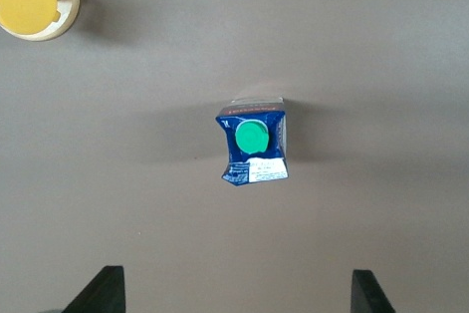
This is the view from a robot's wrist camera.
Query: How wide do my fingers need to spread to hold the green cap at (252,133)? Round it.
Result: 3 cm
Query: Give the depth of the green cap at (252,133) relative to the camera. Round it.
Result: 38 cm
